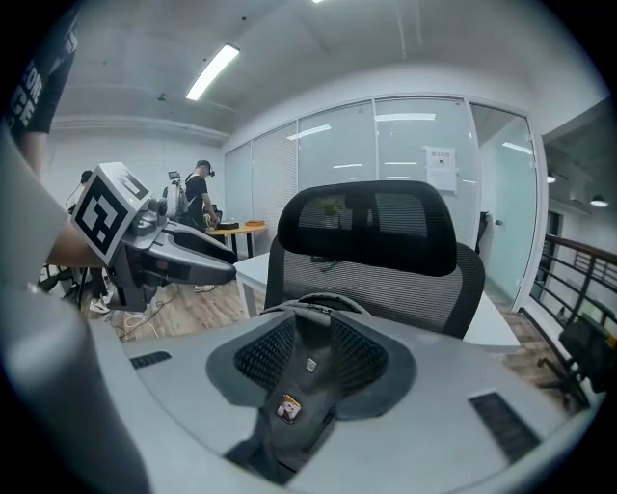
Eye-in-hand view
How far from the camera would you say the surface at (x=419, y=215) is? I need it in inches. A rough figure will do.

8 inches

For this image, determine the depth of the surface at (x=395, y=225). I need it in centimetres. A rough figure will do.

24 centimetres

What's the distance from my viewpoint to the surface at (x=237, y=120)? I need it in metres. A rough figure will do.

2.39 metres

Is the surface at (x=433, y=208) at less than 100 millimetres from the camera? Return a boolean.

False

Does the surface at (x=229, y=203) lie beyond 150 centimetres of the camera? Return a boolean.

True

